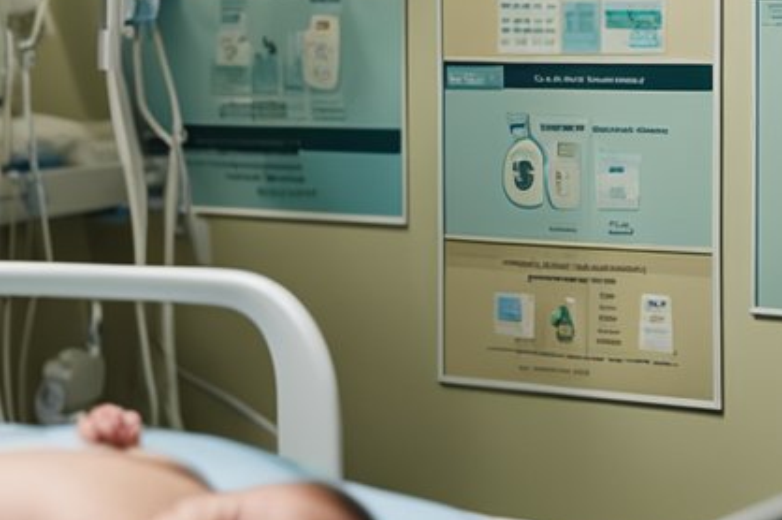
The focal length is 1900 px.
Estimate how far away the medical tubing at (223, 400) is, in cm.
348.2
